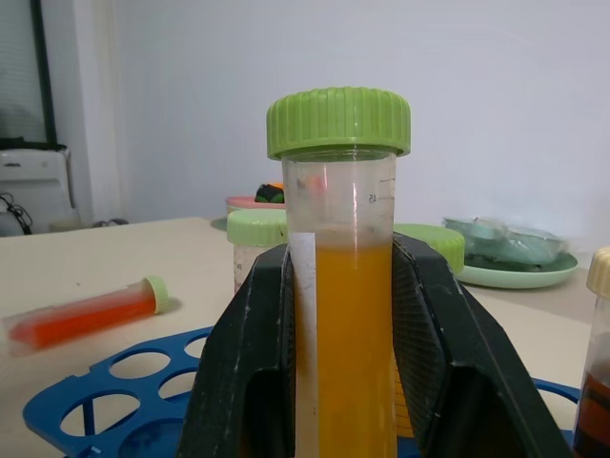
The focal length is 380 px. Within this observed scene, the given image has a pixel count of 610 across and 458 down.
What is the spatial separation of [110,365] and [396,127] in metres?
0.158

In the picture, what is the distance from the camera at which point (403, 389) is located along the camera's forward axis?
0.081m

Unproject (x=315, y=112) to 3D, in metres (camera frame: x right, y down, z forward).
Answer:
(0.003, -0.022, 0.074)

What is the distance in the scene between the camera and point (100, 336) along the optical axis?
0.967 ft

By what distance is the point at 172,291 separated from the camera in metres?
0.386

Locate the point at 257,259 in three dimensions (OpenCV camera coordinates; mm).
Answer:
(-10, 7, 87)

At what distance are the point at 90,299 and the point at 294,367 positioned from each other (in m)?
0.291

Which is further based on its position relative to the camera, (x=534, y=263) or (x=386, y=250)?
(x=534, y=263)

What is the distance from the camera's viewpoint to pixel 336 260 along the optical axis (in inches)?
3.04

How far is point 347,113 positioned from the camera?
2.87 inches

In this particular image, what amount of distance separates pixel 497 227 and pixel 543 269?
0.245ft

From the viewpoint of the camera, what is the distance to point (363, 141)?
2.91 inches

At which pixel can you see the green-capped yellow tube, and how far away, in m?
(339, 287), 0.078 m

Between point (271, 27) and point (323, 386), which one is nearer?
point (323, 386)

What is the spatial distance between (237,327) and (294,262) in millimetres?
23

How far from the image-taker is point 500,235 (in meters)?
0.425

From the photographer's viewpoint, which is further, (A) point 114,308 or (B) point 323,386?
(A) point 114,308

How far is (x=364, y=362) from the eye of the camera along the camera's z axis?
0.272ft
